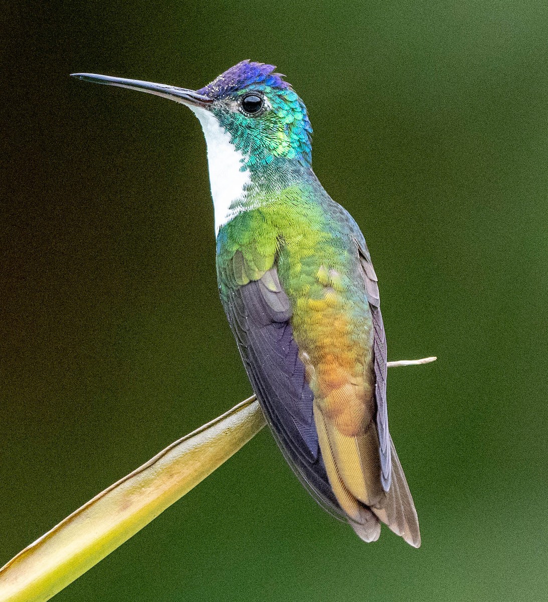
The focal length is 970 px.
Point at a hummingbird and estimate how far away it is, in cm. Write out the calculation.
Position in the image: (300, 295)
Opposite edges: (223, 74), (375, 537)
Span in pixels = √((375 − 223)² + (537 − 74)²) = 487 px
Physical span ≈ 7.2 cm
Depth = focal length × physical span ÷ span in pixels = 970 × 7.2 ÷ 487 = 14.3 cm
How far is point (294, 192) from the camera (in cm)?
15.3
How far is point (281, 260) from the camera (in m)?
0.146
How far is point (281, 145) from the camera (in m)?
0.157
